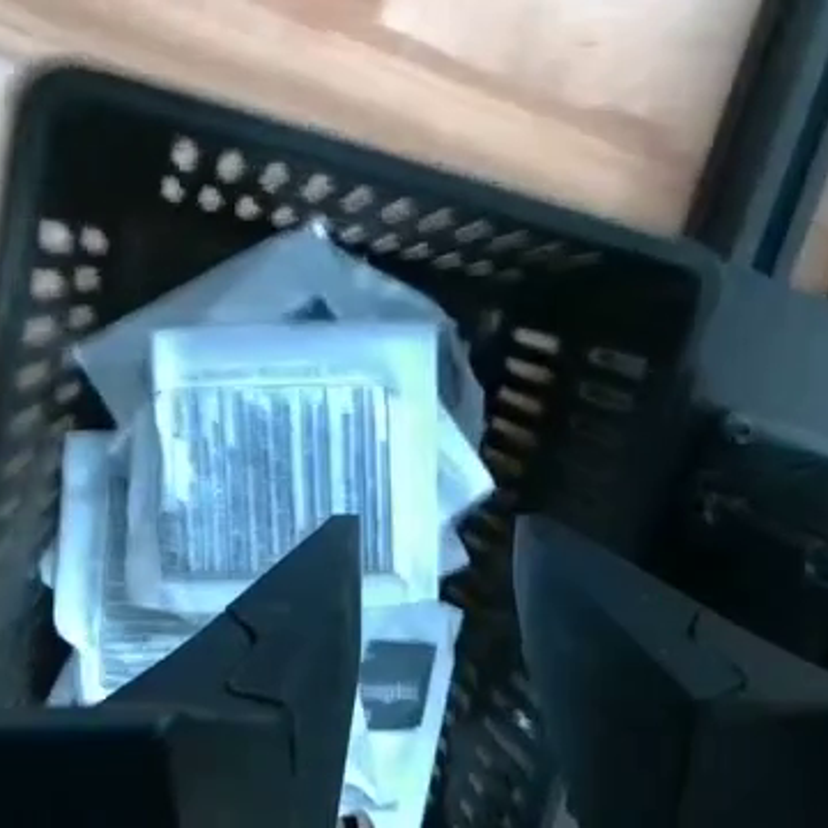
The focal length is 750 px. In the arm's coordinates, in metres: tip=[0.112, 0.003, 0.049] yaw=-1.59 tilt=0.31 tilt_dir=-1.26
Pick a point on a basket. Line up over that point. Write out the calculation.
Basket: pixel (44, 346)
Going straight down, the gripper lands at: (403, 489)
Offset right in the picture ≈ -0.056 m
Offset up in the picture ≈ 0.028 m
Picture right, in the arm's axes = (cos(yaw), sin(yaw)) = (cos(-1.59), sin(-1.59)) = (-0.019, -1.000)
Picture up, in the arm's axes = (-sin(yaw), cos(yaw)) = (1.000, -0.019)
Move = offset right · picture right + offset up · picture up = -0.056 · (-0.019, -1.000) + 0.028 · (1.000, -0.019) = (0.029, 0.055) m
Goal = tip + move = (0.112, 0.003) + (0.029, 0.055) = (0.141, 0.058) m
Length of the move = √(0.029² + 0.055²) = 0.062 m
Lined up before the move (within 0.02 m)? 0.062 ≥ 0.02, so no
